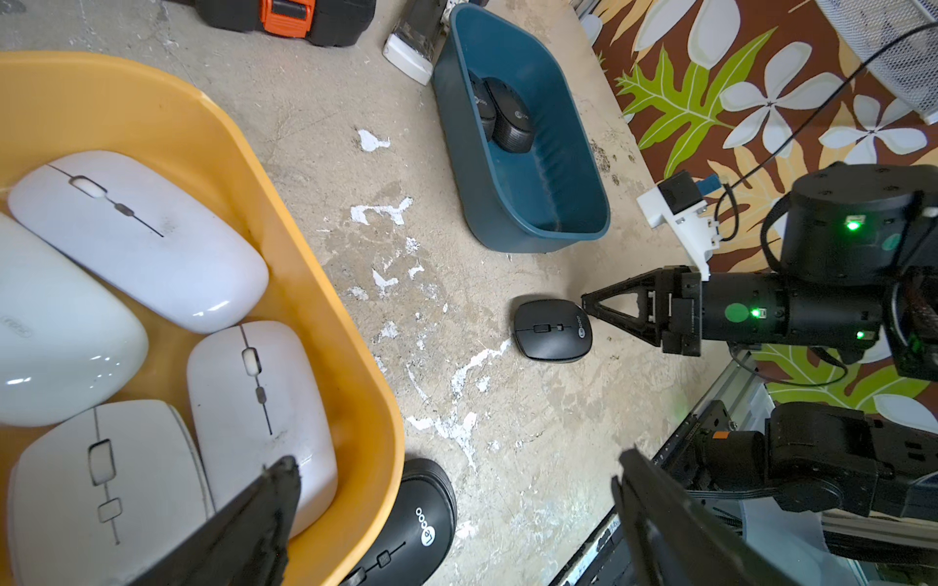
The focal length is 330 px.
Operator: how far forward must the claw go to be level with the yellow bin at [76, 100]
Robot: Approx. 11.4 centimeters.
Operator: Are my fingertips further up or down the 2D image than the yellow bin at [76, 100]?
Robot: Down.
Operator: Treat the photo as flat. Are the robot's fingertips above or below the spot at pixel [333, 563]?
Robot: Above.
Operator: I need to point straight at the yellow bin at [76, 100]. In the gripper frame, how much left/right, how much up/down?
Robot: 18.5 centimeters left; 9.2 centimeters up.
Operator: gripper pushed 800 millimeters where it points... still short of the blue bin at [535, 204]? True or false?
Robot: False.
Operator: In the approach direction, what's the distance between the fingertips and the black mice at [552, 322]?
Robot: Approx. 20.4 centimeters.
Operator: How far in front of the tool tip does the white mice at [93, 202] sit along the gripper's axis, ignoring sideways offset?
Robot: Approx. 9.9 centimeters.
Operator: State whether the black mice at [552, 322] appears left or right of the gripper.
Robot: Right.
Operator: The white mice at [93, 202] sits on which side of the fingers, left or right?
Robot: Left.
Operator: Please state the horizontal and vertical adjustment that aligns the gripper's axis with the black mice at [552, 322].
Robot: 8.2 centimeters right; 8.2 centimeters down.
